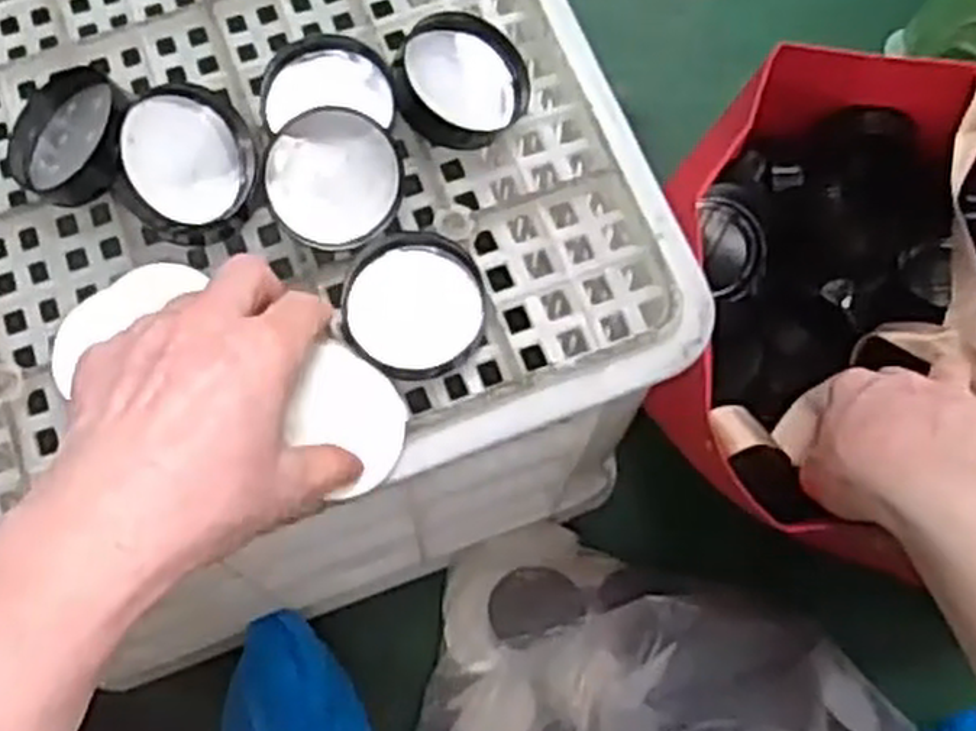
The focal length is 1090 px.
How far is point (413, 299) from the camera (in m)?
0.49
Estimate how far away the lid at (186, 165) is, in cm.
50.7
